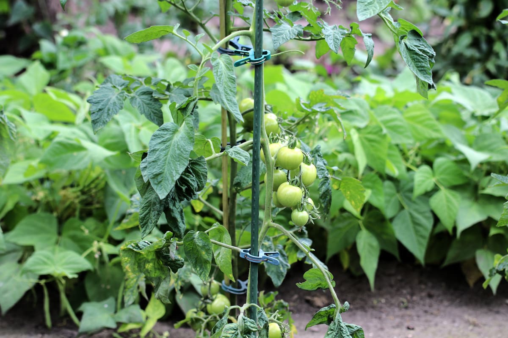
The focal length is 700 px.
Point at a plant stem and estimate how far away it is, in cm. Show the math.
Position in the image: (313, 261)
Opposite edges: (276, 223), (340, 308)
Size in the image = sqrt((340 - 276)^2 + (308 - 223)^2) = 106 px
Real size: about 16.4 cm
Depth = focal length * real size / size in the image = 700 * 16.4 / 106 = 108.3 cm
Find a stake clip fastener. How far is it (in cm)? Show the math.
Position in the image: (260, 257)
Opposite edges: (239, 254), (278, 260)
Size in the image = sqrt((278 - 239)^2 + (260 - 254)^2) = 39 px
Real size: about 6.1 cm
Depth = focal length * real size / size in the image = 700 * 6.1 / 39 = 109.5 cm
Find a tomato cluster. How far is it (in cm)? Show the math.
Position in the image: (286, 167)
Opposite edges: (249, 98), (310, 220)
Size in the image = sqrt((310 - 249)^2 + (220 - 98)^2) = 136 px
Real size: about 20.9 cm
Depth = focal length * real size / size in the image = 700 * 20.9 / 136 = 107.6 cm
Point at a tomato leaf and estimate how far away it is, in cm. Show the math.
Position in the image: (168, 155)
Opposite edges: (156, 192), (188, 117)
Size in the image = sqrt((188 - 156)^2 + (192 - 117)^2) = 82 px
Real size: about 11.2 cm
Depth = focal length * real size / size in the image = 700 * 11.2 / 82 = 95.6 cm
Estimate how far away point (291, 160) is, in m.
1.041
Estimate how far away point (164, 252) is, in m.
1.071
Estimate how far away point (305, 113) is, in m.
1.291
